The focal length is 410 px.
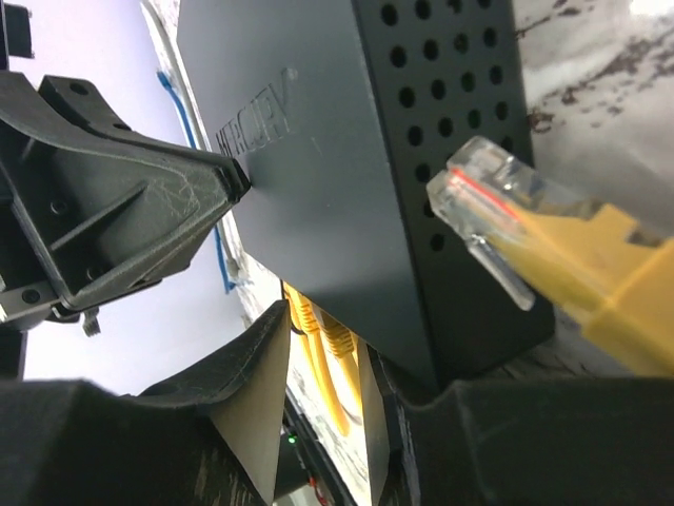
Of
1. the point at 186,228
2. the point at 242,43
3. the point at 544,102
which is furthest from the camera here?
the point at 186,228

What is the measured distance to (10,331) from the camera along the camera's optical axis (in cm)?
23.0

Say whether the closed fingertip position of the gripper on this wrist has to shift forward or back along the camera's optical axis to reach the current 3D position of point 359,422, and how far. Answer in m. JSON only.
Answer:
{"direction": "forward", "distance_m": 0.066}

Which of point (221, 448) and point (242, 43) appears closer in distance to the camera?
point (221, 448)

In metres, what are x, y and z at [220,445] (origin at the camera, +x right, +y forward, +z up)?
(-0.018, 0.061, -0.028)

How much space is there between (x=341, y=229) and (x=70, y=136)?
0.409 ft

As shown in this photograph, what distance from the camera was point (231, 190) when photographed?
0.133 metres

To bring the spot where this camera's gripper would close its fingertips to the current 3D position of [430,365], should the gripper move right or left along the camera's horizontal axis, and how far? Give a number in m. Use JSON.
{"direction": "right", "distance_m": 0.021}

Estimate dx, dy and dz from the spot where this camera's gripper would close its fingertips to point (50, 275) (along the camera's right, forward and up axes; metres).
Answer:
(-0.106, 0.009, 0.012)

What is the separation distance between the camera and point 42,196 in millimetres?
159

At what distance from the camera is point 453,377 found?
0.220 ft

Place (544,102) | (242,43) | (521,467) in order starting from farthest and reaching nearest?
(242,43)
(544,102)
(521,467)

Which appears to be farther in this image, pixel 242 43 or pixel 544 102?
pixel 242 43

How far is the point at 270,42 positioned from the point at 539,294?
69mm

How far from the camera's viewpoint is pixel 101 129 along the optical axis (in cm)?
16.5

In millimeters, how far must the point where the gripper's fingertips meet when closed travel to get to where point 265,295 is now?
238

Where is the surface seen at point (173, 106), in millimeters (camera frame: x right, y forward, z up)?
(-233, 575, 207)

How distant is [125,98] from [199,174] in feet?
1.700

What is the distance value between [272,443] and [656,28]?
0.104 m

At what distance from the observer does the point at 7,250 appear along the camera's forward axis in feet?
0.507

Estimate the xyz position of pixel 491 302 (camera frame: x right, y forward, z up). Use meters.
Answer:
(0.024, 0.065, -0.007)

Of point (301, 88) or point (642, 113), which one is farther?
point (301, 88)

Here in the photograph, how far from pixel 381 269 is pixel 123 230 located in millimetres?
121

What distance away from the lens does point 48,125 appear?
0.151 m

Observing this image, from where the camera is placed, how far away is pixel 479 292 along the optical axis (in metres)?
0.065

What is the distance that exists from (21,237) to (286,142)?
0.426 ft

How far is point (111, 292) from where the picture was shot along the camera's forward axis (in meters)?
0.164
